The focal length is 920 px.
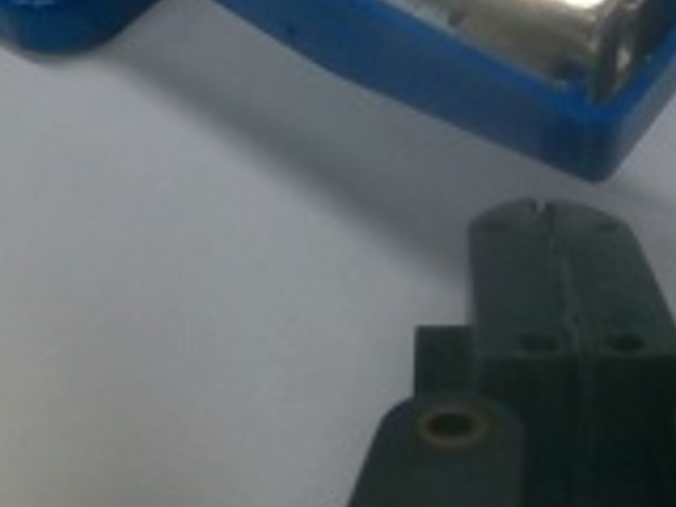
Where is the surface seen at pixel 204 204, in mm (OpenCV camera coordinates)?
(-18, -7, 129)

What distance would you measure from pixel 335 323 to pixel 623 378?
0.051m

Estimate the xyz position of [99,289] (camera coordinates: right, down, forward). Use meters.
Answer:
(-0.030, 0.005, 0.124)

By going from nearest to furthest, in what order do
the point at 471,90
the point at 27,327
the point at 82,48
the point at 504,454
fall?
1. the point at 504,454
2. the point at 471,90
3. the point at 27,327
4. the point at 82,48

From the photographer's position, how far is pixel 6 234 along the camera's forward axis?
0.130 m

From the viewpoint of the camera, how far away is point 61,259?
127 millimetres

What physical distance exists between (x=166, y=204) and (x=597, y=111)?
64 mm

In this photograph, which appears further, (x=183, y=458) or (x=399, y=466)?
(x=183, y=458)

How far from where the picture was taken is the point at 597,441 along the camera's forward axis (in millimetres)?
74

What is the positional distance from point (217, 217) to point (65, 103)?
32mm

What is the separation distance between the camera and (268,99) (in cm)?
13.7

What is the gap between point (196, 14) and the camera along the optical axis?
0.481 ft

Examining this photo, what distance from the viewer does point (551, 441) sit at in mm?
75

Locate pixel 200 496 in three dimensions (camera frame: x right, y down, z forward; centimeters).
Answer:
(-1.5, 2.8, 10.9)

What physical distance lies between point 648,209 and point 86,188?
77 millimetres

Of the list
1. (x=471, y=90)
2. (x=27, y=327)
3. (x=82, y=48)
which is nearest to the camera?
(x=471, y=90)

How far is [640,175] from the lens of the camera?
0.406 feet

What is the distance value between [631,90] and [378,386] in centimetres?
4.7

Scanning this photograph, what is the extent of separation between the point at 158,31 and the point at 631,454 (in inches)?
4.03

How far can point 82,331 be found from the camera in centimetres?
12.1

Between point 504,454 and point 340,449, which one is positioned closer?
point 504,454

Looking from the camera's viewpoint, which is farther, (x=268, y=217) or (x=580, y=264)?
(x=268, y=217)

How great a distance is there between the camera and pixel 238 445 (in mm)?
111
